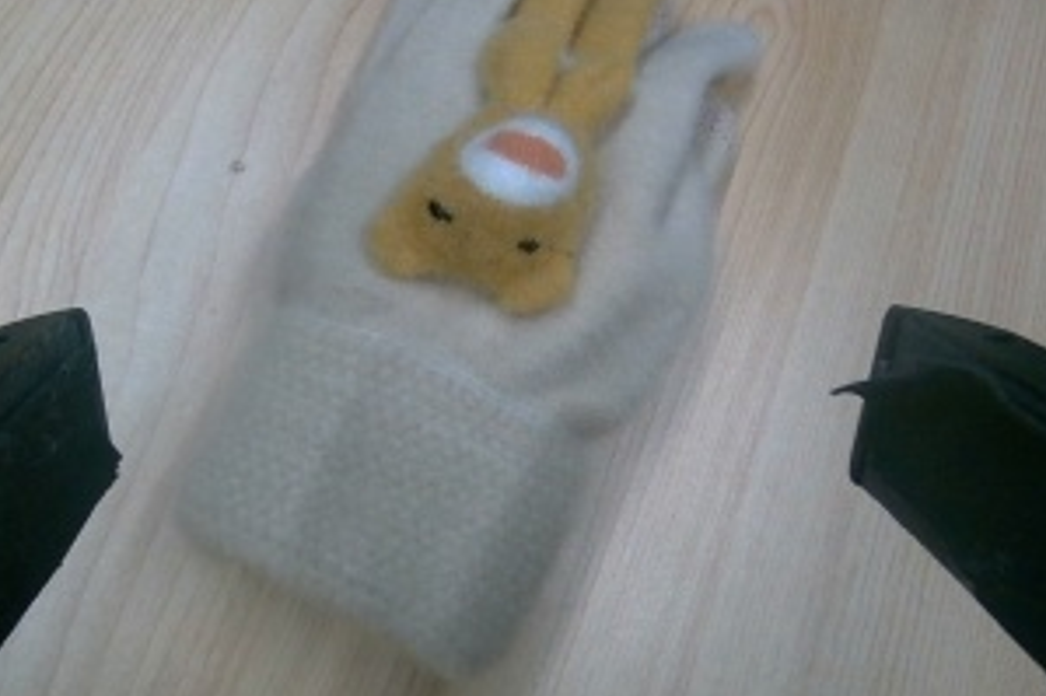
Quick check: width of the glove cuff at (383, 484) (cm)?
5.0 centimeters

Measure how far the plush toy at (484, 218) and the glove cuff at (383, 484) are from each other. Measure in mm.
roughly 52 millimeters

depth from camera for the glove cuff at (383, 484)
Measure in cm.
The glove cuff at (383, 484) sits about 14.0 centimeters away.

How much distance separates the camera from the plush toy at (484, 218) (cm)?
Estimated at 14.0 centimeters.

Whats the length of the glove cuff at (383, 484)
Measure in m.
It measures roughly 0.071 meters.

